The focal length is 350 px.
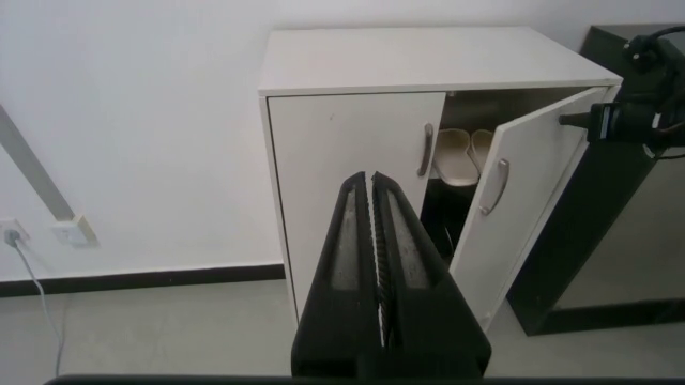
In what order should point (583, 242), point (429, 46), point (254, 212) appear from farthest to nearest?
point (254, 212)
point (583, 242)
point (429, 46)

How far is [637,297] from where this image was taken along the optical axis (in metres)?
0.866

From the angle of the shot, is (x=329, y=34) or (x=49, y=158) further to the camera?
(x=49, y=158)

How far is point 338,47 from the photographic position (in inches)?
20.27

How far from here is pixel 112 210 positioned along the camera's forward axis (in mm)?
820

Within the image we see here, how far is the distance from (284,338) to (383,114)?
2.278 feet

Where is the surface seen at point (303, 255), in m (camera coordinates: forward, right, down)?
(0.596, -0.063, 0.099)

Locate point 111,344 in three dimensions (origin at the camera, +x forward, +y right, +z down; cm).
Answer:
(89.2, -58.4, 38.0)

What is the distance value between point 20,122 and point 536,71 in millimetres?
891

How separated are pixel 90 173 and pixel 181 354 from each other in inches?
19.01

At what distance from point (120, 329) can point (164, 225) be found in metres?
0.319

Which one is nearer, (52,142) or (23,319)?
(52,142)

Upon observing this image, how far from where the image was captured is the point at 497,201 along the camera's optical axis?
18.00 inches

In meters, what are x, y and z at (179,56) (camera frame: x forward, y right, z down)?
(0.617, -0.284, -0.247)

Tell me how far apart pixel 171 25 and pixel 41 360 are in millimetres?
876

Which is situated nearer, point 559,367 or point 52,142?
point 52,142

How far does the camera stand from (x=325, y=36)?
0.563m

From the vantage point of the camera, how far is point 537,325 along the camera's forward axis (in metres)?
0.860

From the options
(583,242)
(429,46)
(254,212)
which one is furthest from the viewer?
(254,212)

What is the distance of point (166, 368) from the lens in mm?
834

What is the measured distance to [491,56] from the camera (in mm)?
500

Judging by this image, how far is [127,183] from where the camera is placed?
2.543ft

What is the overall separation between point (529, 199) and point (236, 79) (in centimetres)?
54.0
